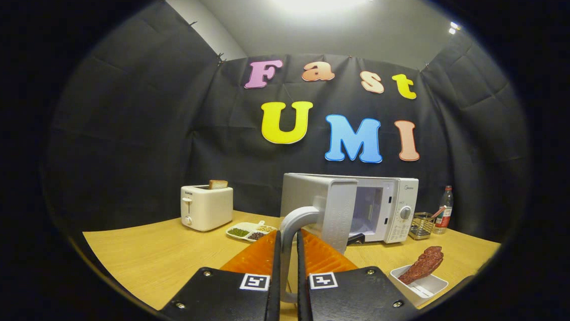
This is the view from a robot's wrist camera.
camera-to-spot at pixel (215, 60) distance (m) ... 1.078
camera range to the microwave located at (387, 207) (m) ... 0.379
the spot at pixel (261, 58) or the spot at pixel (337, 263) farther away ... spot at pixel (261, 58)
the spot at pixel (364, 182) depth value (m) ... 0.392
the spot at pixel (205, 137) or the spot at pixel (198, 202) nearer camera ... spot at pixel (198, 202)
